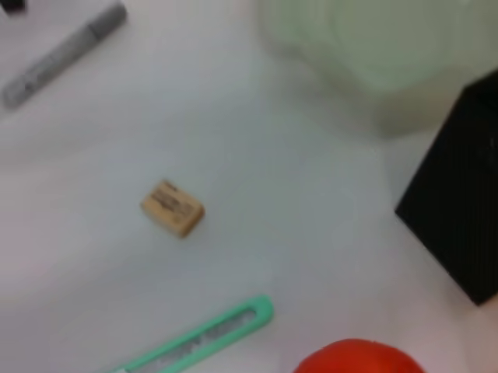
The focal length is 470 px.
- Any idea how wide the eraser is? A rough figure will do. Tell me briefly.
- Close to 34 mm.
- The glue stick and the eraser: which one is nearer to the camera? Tell me briefly.
- The eraser, it seems.
- In this picture, how far from the camera is the art knife? A rough figure will do. Tell me briefly.
- The camera is 257 mm from the art knife.
